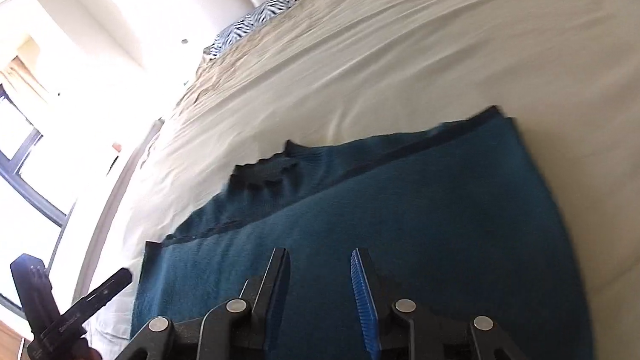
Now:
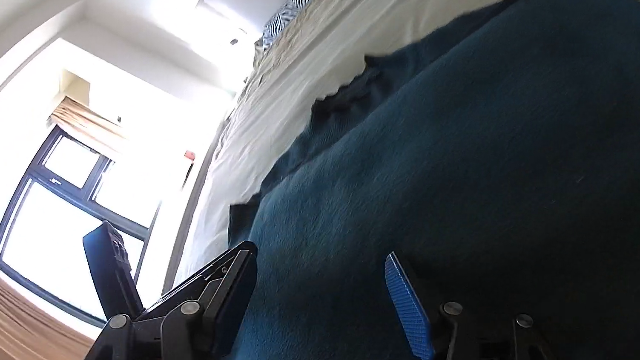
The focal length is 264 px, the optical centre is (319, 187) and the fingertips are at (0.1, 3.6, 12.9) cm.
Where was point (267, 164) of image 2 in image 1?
[186, 206]
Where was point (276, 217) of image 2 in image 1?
[186, 277]
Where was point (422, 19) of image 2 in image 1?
[350, 114]
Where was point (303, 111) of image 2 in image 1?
[226, 166]
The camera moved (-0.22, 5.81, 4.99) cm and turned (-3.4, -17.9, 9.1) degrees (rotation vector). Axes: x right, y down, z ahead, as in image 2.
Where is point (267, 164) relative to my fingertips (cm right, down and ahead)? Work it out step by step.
Match in image 1: (186, 206)
Lens distortion: too large to triangulate
Depth by eye ~ 35.7 cm
Right of the camera ~ -7.2 cm
Down from the camera ~ -3.1 cm
From the fingertips = (right, down, depth) - fingertips = (-7.2, -3.1, 35.7) - (0.1, 3.6, 12.9) = (-7.3, -6.7, 22.8) cm
Between the fingers? no
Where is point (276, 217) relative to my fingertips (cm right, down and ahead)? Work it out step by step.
Match in image 1: (186, 277)
Lens distortion: too large to triangulate
Depth by eye ~ 24.3 cm
Right of the camera = (x - centre x) * depth / focal length = (276 - 319) * 24.3 / 264 = -4.0 cm
Down from the camera = (y - centre y) * depth / focal length = (217 - 187) * 24.3 / 264 = 2.8 cm
From the fingertips = (right, down, depth) - fingertips = (-4.0, 2.8, 24.3) - (0.1, 3.6, 12.9) = (-4.1, -0.8, 11.4) cm
Between the fingers? no
